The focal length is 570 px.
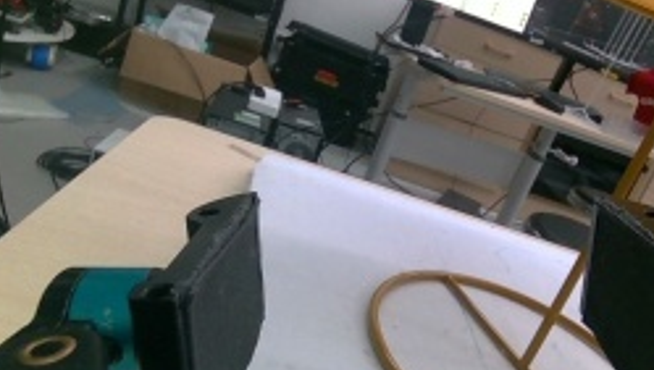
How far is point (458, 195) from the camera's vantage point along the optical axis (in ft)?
8.46

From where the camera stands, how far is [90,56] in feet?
10.03

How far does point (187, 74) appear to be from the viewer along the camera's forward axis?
255.3 centimetres

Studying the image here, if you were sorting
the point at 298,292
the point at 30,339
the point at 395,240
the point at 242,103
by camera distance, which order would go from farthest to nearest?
the point at 242,103 → the point at 395,240 → the point at 298,292 → the point at 30,339

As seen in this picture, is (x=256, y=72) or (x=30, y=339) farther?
(x=256, y=72)

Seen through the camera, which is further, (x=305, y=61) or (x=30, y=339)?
(x=305, y=61)

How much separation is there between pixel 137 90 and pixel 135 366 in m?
2.69

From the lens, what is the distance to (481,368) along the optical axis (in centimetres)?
27.3

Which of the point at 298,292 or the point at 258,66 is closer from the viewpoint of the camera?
the point at 298,292

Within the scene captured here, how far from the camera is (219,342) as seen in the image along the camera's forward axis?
0.263 ft

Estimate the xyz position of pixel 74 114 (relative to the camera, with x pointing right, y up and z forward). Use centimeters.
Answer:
(-97.1, 27.2, 229.6)

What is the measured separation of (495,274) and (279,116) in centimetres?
143.4

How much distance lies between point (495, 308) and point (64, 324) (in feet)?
1.00

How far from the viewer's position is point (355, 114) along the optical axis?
264.2 cm

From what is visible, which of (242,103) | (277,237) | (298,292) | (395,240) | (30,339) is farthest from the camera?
(242,103)

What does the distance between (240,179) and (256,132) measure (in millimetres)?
1131

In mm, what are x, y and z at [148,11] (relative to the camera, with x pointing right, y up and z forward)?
(-929, 907, 3106)

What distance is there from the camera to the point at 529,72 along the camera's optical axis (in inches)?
103.86

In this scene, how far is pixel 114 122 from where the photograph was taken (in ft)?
7.73

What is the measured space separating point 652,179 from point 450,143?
142.9 centimetres

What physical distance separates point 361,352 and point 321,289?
50 millimetres

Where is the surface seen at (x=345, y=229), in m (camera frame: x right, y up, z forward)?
(0.013, -0.030, 0.376)

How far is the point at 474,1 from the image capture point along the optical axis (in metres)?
1.75
